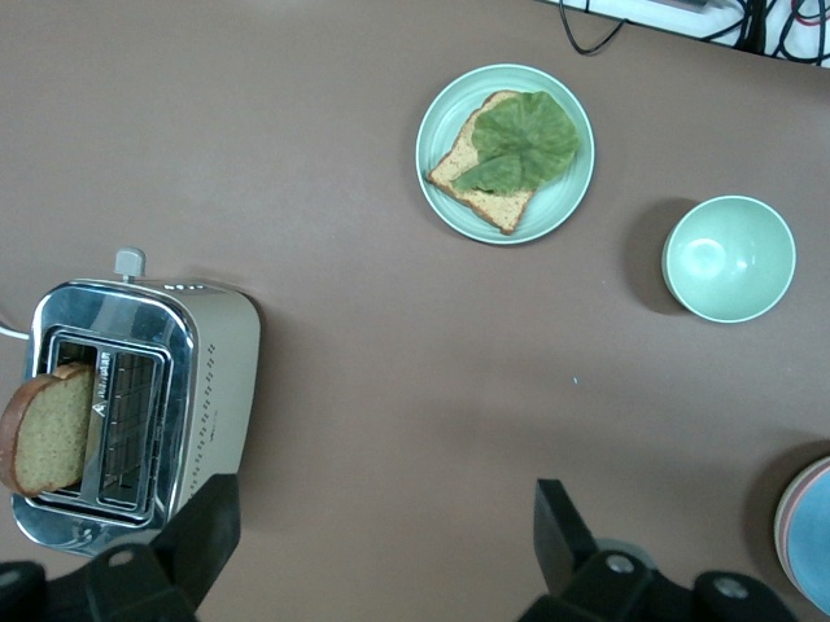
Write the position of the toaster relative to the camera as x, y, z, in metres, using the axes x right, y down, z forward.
(-0.214, 0.026, 0.434)
